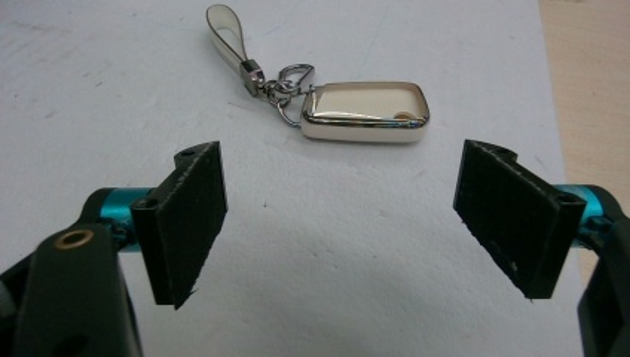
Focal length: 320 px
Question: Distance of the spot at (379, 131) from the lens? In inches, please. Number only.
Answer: 6.5

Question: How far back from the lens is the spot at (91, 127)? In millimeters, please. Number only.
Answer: 174

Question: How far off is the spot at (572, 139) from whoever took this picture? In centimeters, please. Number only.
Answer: 20.2

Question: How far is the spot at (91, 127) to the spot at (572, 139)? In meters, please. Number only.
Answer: 0.286

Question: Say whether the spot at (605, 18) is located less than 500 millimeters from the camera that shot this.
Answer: yes

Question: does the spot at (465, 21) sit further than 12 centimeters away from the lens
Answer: yes

